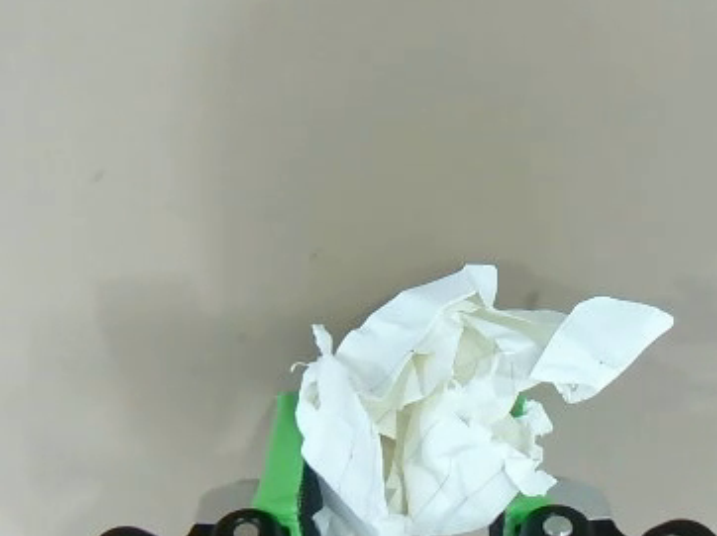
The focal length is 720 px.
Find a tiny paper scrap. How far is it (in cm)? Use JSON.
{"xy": [416, 422], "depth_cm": 12.7}
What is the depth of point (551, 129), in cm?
12.6
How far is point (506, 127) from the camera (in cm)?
12.6
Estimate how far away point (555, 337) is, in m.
0.131
